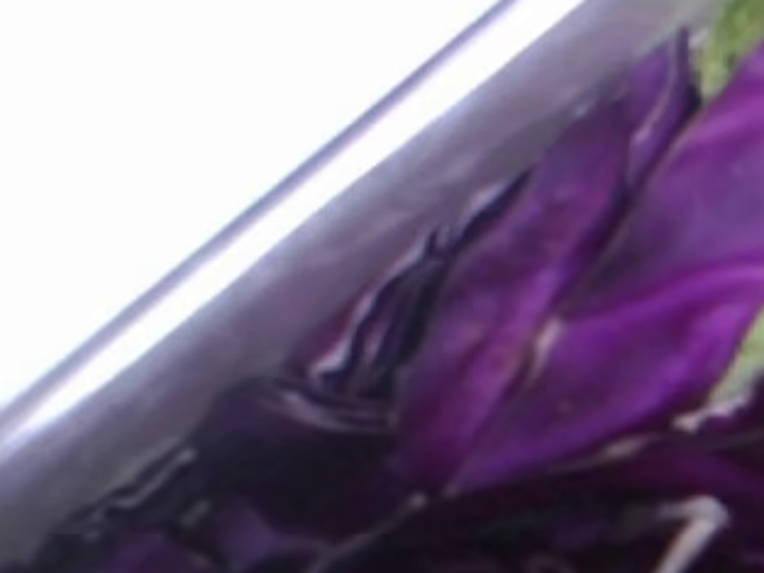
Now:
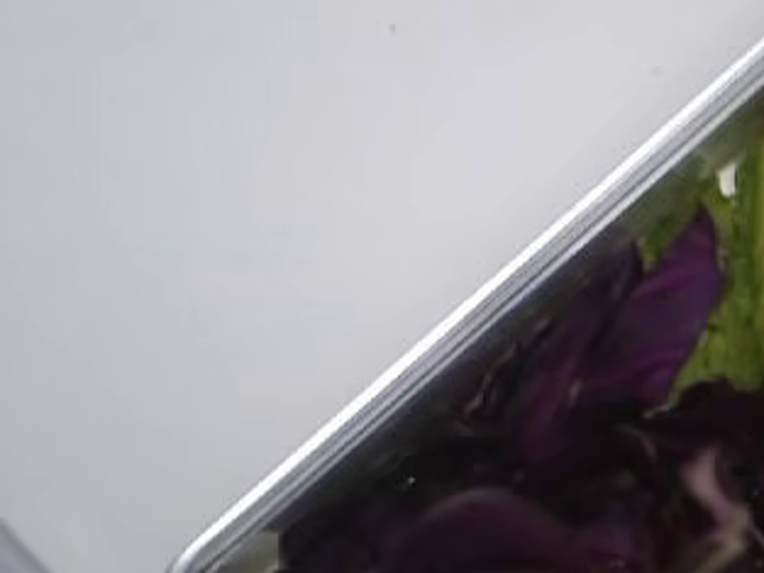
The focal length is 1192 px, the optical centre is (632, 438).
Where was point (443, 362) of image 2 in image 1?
[251, 262]
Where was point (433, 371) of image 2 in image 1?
[228, 283]
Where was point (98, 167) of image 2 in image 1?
out of view
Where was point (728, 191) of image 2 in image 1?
out of view
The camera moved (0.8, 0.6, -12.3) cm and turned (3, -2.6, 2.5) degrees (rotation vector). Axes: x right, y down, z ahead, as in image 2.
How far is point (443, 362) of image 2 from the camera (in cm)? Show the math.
Match in image 1: (251, 262)
Lens distortion: small
Corrected for the turn = (251, 262) rotated by (-3, 2.6, -2.5) degrees = (306, 343)
Shift in x = 306 - 443 = -137 px
Pixels from centre = 306 - 632 = -326 px
Depth = (focal length × move right - pixels from centre × move ahead) / shift = (1192 × 0.8 - (-326) × (-12.3)) / (-137) = (953.6 - 4009.8) / (-137) = -3056.2 / (-137) = 22.3 cm
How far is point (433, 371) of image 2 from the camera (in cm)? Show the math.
Match in image 1: (228, 283)
Lens distortion: small
Corrected for the turn = (228, 283) rotated by (-3, 2.6, -2.5) degrees = (284, 364)
Shift in x = 284 - 433 = -149 px
Pixels from centre = 284 - 632 = -348 px
Depth = (focal length × move right - pixels from centre × move ahead) / shift = (1192 × 0.8 - (-348) × (-12.3)) / (-149) = (953.6 - 4280.4) / (-149) = -3326.8 / (-149) = 22.3 cm
